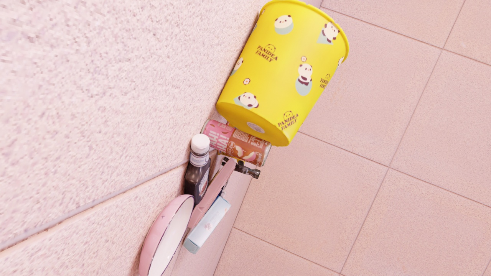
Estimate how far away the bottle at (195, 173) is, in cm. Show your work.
Endpoints: (203, 134), (194, 205)
Real span ≈ 15.3 cm
Span in pixels = √((203 - 194)² + (205 - 134)²) = 72 px
Focal length ≈ 350 px
Distance from the camera = focal length · real span / span in pixels = 350 · 15.3 / 72 = 74.4 cm
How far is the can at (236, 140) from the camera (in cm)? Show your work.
Endpoints: (201, 130), (267, 156)
Real span ≈ 15.2 cm
Span in pixels = √((267 - 201)² + (156 - 130)²) = 71 px
Distance from the camera = focal length · real span / span in pixels = 350 · 15.2 / 71 = 74.9 cm
